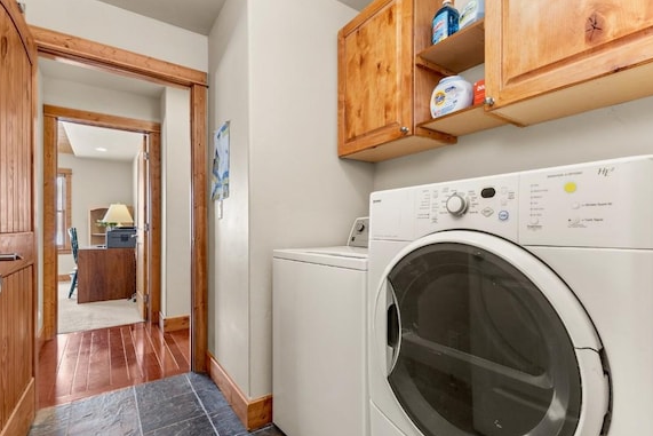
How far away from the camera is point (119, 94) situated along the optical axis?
3.47 metres

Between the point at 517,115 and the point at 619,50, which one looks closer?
the point at 619,50

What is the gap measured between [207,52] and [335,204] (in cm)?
146

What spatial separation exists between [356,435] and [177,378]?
5.07 feet

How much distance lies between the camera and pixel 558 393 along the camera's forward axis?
692 mm

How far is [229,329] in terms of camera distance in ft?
6.53

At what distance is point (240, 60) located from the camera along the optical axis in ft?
6.15

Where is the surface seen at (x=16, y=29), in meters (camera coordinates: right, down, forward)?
(-1.35, -0.82, 1.56)

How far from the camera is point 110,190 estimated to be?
7250 millimetres

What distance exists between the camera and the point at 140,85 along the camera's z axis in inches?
131

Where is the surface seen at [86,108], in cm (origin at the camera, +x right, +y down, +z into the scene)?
(-226, -103, 331)

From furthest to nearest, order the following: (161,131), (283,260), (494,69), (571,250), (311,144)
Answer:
(161,131) > (311,144) > (283,260) > (494,69) > (571,250)

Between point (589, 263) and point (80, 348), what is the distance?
3489mm

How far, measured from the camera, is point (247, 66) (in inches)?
70.2

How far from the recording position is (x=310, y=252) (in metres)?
1.54

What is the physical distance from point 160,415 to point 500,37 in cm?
235

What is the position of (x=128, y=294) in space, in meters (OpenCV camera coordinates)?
(-2.76, 1.07, 4.84)

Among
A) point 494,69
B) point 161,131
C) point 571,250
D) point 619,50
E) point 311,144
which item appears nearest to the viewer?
point 571,250

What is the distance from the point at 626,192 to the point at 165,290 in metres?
3.49

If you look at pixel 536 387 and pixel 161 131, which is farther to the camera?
pixel 161 131

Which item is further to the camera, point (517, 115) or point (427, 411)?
point (517, 115)

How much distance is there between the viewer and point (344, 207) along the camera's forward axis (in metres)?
2.07

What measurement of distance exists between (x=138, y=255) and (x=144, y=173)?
41.9 inches
